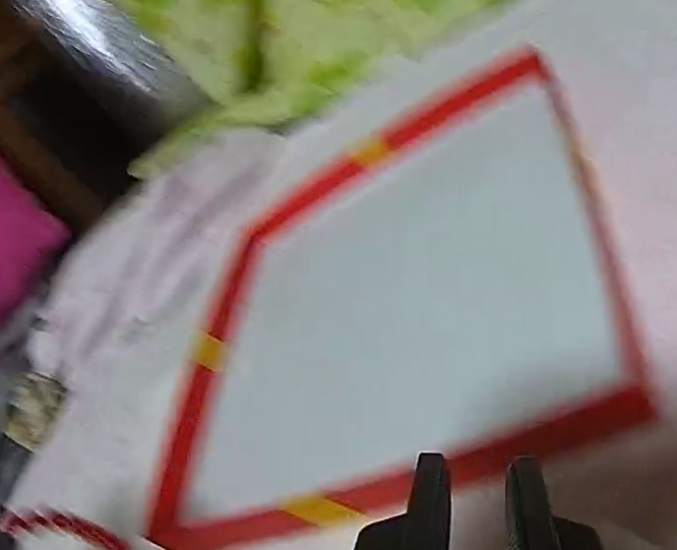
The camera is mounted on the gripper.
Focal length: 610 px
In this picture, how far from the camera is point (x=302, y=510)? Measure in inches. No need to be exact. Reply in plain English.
Seen from the camera, point (x=302, y=510) lies at a depth of 9 inches.

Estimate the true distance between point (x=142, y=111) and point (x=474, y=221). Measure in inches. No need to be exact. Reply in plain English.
As the crow flies, point (x=142, y=111) to point (x=474, y=221) is 39 inches.

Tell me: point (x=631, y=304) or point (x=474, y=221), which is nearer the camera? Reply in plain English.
Of point (x=631, y=304) and point (x=474, y=221), the camera is closer to point (x=631, y=304).

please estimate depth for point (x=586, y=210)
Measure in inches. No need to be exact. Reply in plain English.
Point (x=586, y=210) has a depth from the camera of 10 inches.

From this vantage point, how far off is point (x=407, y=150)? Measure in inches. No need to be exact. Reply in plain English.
From the lens, point (x=407, y=150) is about 16 inches away.

